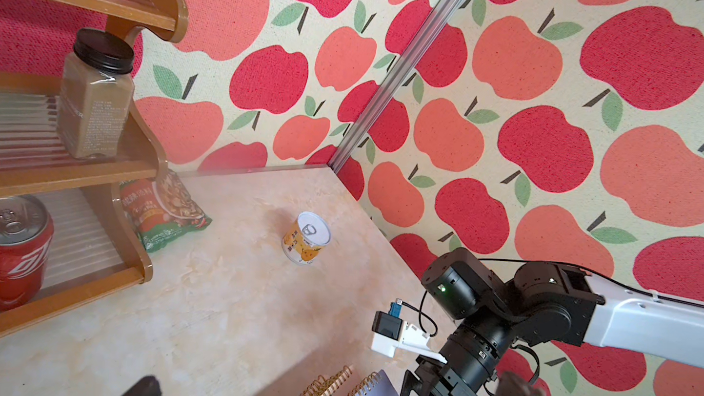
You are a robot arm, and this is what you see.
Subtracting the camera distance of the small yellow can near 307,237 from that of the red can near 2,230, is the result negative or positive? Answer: negative
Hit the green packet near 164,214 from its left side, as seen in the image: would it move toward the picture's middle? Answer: yes
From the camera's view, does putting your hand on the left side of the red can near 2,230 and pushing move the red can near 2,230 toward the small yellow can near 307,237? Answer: yes
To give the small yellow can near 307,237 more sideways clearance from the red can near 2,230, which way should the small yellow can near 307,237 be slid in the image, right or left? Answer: right
